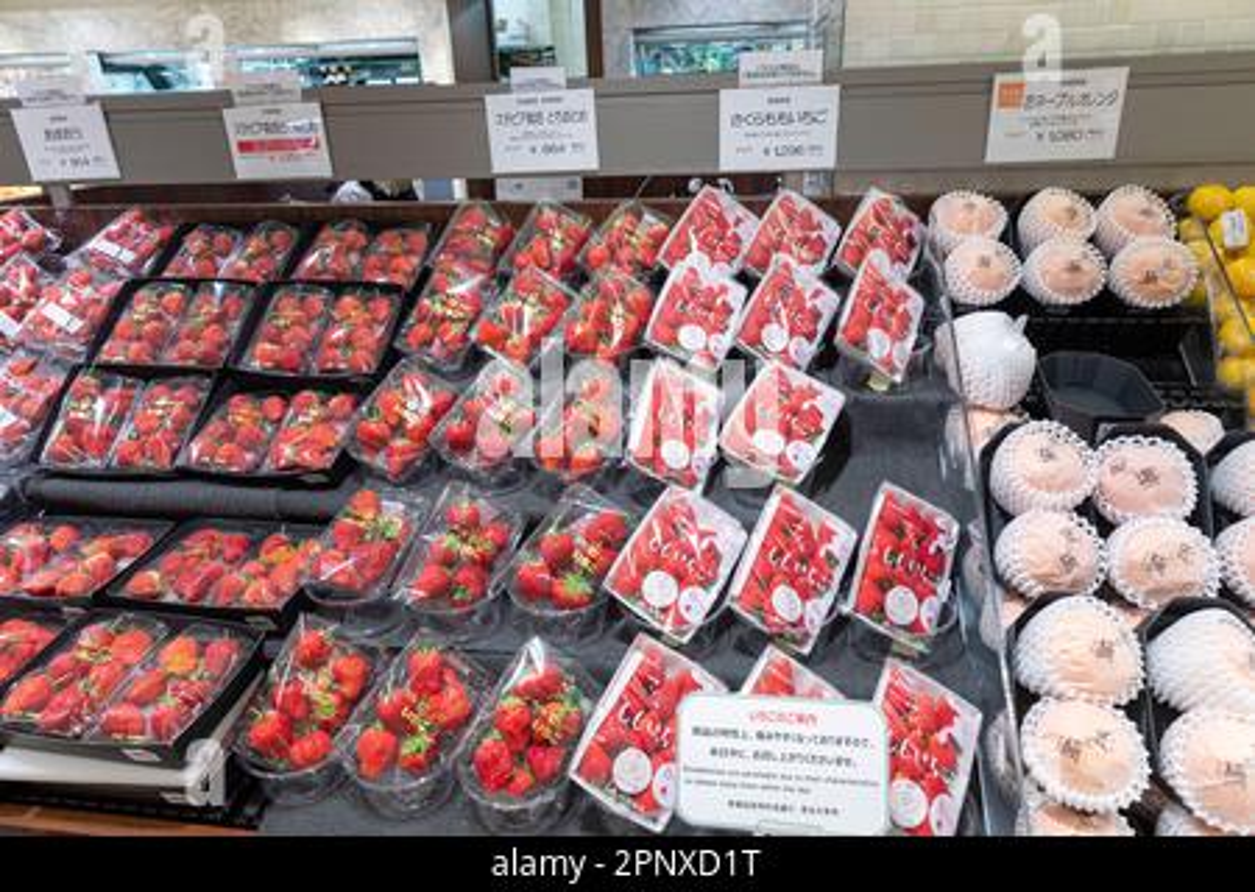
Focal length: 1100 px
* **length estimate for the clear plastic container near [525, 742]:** 162 millimeters.
